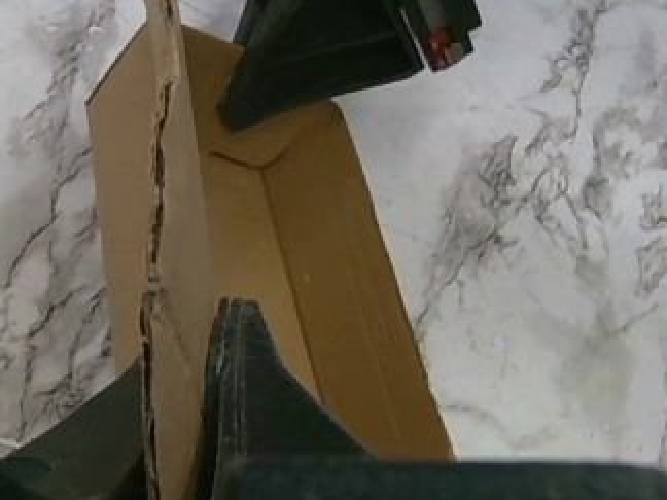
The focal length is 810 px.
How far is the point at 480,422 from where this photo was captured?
0.35m

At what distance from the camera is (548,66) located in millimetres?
463

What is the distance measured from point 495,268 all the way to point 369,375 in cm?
11.7

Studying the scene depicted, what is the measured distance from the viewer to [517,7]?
0.48 m

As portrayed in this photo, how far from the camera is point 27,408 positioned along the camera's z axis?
0.28 m

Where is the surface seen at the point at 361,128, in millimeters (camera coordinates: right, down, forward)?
(13, -59, 395)

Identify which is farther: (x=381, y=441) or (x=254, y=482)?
(x=381, y=441)

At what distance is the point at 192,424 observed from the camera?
0.09 metres

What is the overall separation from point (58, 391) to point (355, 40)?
0.548 ft

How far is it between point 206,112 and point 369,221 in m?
0.08

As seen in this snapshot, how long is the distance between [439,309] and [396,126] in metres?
0.10

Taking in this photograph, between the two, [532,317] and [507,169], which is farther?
[507,169]

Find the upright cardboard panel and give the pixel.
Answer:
(173, 147)

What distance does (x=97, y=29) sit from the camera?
1.198 ft

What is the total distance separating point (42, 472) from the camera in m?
0.07

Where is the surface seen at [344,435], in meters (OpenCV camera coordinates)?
(0.001, 0.019, 0.084)

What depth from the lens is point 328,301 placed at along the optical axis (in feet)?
1.03

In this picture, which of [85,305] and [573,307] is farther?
[573,307]
